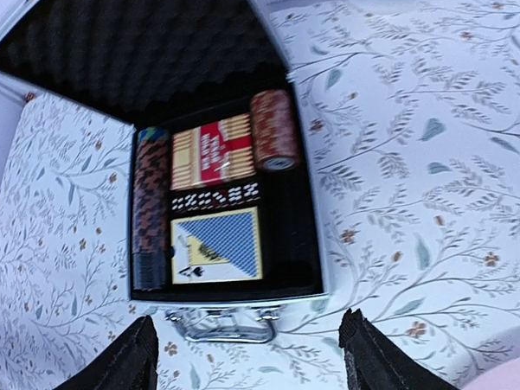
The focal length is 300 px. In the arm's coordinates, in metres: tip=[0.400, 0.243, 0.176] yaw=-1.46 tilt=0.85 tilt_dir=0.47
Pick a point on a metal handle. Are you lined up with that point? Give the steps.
Metal handle: at (224, 334)
Going straight down, the gripper lands at: (313, 301)
Error right in the picture ≈ -0.090 m
Error up in the picture ≈ -0.034 m
Picture right, in the arm's axes = (cos(yaw), sin(yaw)) = (cos(-1.46), sin(-1.46)) = (0.111, -0.994)
Picture up, in the arm's axes = (-sin(yaw), cos(yaw)) = (0.994, 0.111)
Move = error right × picture right + error up × picture up = -0.090 × (0.111, -0.994) + (-0.034) × (0.994, 0.111) = (-0.044, 0.086) m
Goal = tip + move = (0.400, 0.243) + (-0.044, 0.086) = (0.356, 0.329) m
Distance to move = √((-0.044)² + 0.086²) = 0.097 m
Lined up (within 0.02 m)? 0.097 ≥ 0.02, so no
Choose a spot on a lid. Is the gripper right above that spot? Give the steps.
Lid: at (136, 47)
Going straight down, the gripper lands at: (313, 301)
Error right in the picture ≈ -0.101 m
Error up in the picture ≈ 0.191 m
Picture right, in the arm's axes = (cos(yaw), sin(yaw)) = (cos(-1.46), sin(-1.46)) = (0.111, -0.994)
Picture up, in the arm's axes = (-sin(yaw), cos(yaw)) = (0.994, 0.111)
Move = error right × picture right + error up × picture up = -0.101 × (0.111, -0.994) + 0.191 × (0.994, 0.111) = (0.179, 0.122) m
Goal = tip + move = (0.400, 0.243) + (0.179, 0.122) = (0.579, 0.365) m
Distance to move = √(0.179² + 0.122²) = 0.217 m
Lined up (within 0.02 m)? 0.217 ≥ 0.02, so no
